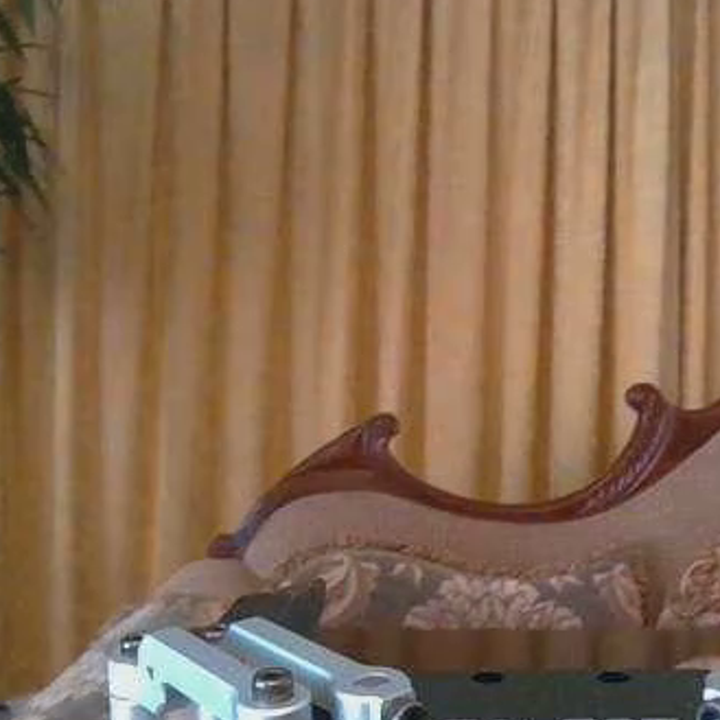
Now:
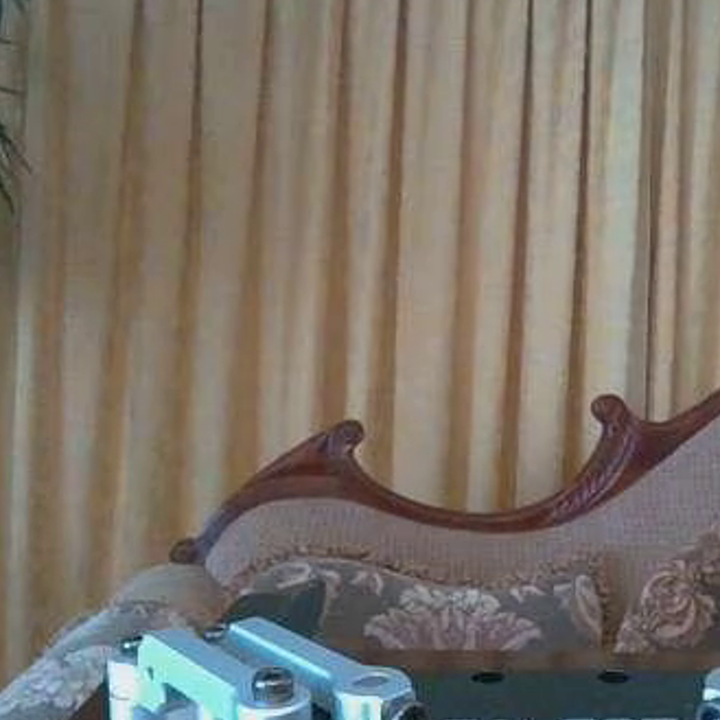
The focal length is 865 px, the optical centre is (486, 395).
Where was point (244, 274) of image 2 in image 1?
[275, 272]
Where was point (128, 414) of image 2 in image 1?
[163, 413]
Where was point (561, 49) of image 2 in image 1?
[586, 38]
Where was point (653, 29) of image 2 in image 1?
[678, 15]
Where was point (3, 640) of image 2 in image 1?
[49, 635]
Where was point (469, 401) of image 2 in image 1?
[501, 394]
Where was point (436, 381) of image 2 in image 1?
[468, 375]
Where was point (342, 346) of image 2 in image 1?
[373, 342]
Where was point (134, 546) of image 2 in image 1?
[174, 542]
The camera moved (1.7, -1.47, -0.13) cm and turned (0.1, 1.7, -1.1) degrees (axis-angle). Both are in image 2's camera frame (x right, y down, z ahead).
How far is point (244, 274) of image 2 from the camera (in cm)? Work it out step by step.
In image 1: (275, 272)
Lens distortion: small
Corrected for the turn = (275, 272) rotated by (-0.1, -1.7, 1.1) degrees = (250, 268)
Disparity in x = 250 - 244 = 6 px, too small to triangulate
Estimated depth ≈ 226.7 cm
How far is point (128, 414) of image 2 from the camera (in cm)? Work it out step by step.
In image 1: (163, 413)
Lens distortion: small
Corrected for the turn = (163, 413) rotated by (-0.1, -1.7, 1.1) degrees = (133, 408)
Disparity in y = 408 - 414 = -6 px, too small to triangulate
Estimated depth ≈ 225.4 cm
